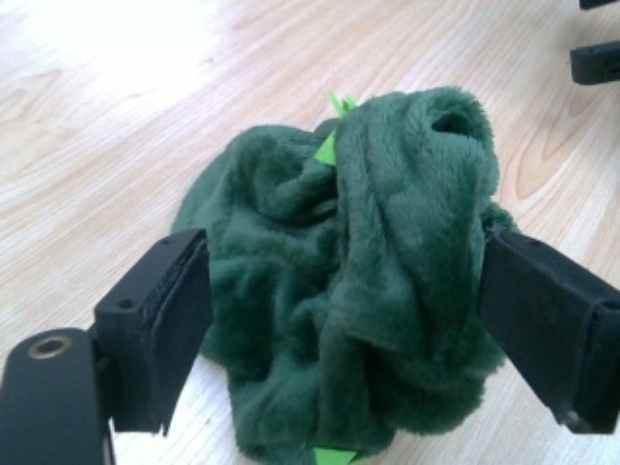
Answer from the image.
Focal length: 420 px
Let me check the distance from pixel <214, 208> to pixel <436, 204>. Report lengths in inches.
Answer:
About 4.2 in, straight-line.
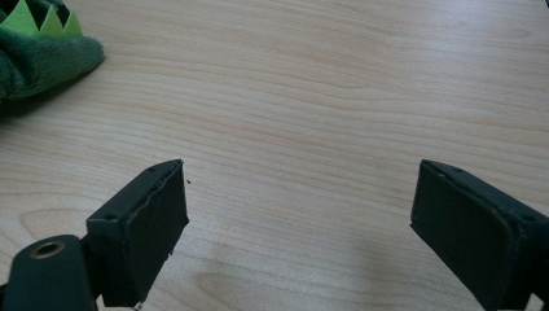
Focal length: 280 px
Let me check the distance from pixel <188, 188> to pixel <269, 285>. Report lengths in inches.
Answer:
About 2.3 in, straight-line.
